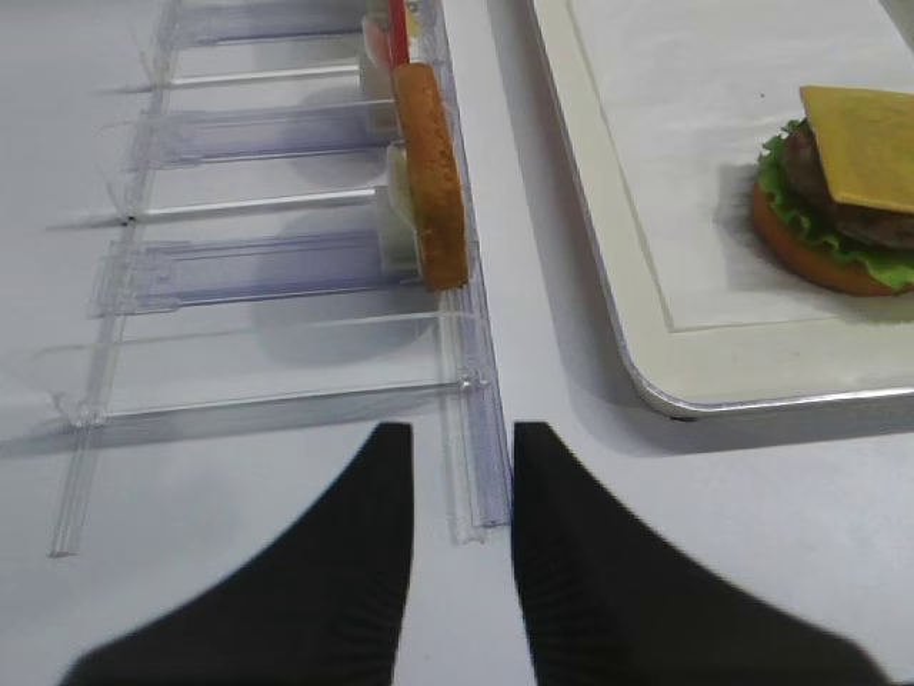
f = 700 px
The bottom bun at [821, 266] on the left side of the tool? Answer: No.
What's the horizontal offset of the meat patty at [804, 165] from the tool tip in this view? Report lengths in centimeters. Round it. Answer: 16 cm to the right, approximately.
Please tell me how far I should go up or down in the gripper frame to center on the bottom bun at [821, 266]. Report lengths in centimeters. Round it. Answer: You'd move 3 cm down.
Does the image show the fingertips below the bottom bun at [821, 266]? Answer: Yes.
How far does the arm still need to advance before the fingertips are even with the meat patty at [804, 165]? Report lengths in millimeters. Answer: 222 mm ahead.
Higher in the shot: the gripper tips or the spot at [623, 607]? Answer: The gripper tips are higher in the shot.
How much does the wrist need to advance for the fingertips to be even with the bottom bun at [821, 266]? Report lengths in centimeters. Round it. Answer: 21 cm forward.
